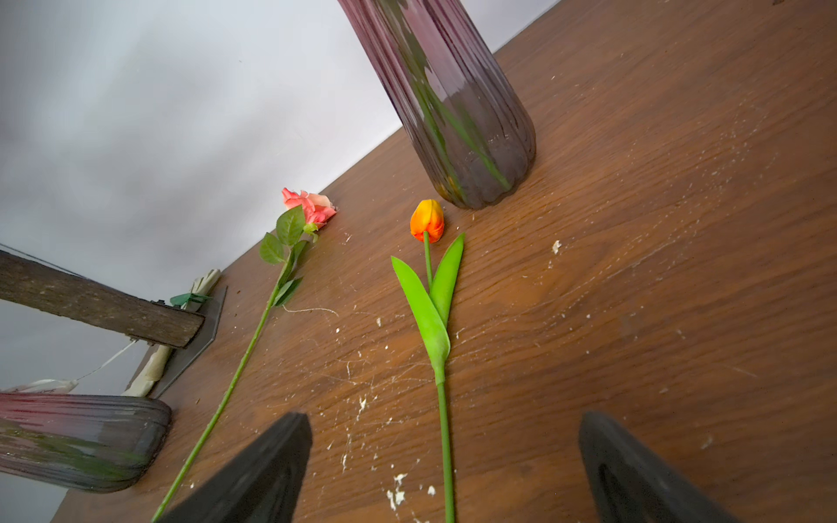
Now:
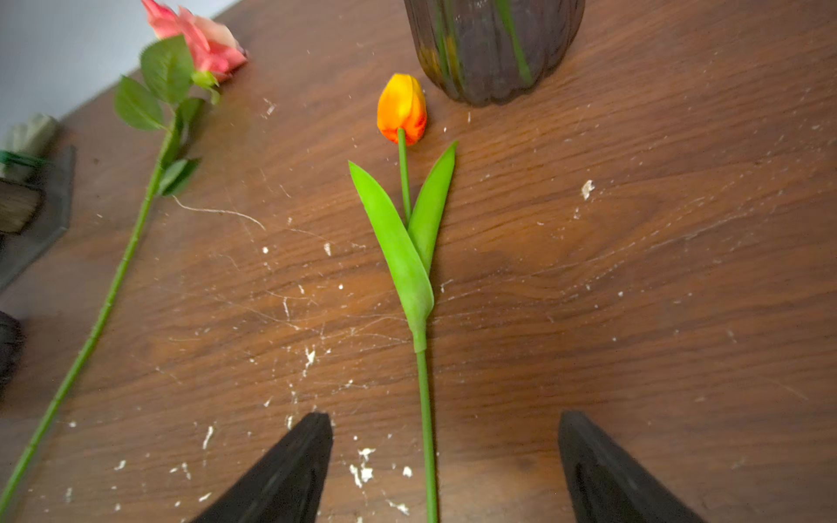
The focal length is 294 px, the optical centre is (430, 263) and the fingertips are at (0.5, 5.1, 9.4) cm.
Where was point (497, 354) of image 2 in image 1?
[499, 379]
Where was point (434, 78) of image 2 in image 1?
[447, 198]
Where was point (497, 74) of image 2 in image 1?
[482, 187]
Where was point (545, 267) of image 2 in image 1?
[530, 306]
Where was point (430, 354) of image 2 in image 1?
[448, 387]
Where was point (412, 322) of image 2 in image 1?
[433, 361]
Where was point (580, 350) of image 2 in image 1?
[562, 365]
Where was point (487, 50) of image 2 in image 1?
[476, 175]
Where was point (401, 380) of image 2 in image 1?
[427, 412]
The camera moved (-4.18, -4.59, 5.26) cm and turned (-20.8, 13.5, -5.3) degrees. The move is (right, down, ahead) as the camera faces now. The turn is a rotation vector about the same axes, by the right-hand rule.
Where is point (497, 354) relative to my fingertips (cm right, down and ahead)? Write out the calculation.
In image 1: (499, 379)
Lens distortion: small
Without the rotation = (499, 379) rotated by (20.8, -13.5, 5.3) degrees = (420, 267)
Disparity in y = 267 - 354 = -87 px
Pixels from centre = 267 - 263 = 4 px
Depth = (focal length * move down - pixels from centre * move ahead) / disparity = (294 * (-4.59) - 4 * 5.26) / (-87) = (-1349.46 - 21.04) / (-87) = -1370.5 / (-87) = 15.8 cm
Right of the camera ~ 3.6 cm
Down from the camera ~ 4.6 cm
From the fingertips = (right, down, depth) - fingertips = (3.6, 4.6, 15.8) - (0.5, 5.1, 9.4) = (3.1, -0.5, 6.4) cm
If I closed now, would that point be between the fingertips? no
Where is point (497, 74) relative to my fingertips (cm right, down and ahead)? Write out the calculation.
In image 1: (482, 187)
Lens distortion: small
Without the rotation = (482, 187) rotated by (20.8, -13.5, 5.3) degrees = (428, 61)
Disparity in x = 428 - 497 = -69 px
Pixels from centre = 428 - 430 = -2 px
Depth = (focal length * move right - pixels from centre * move ahead) / disparity = (294 * (-4.18) - (-2) * 5.26) / (-69) = (-1228.92 - (-10.52)) / (-69) = -1218.4 / (-69) = 17.7 cm
Right of the camera ~ 4.0 cm
Down from the camera ~ -10.6 cm
From the fingertips = (right, down, depth) - fingertips = (4.0, -10.6, 17.7) - (0.5, 5.1, 9.4) = (3.5, -15.7, 8.3) cm
If I closed now, would that point be between the fingertips? no
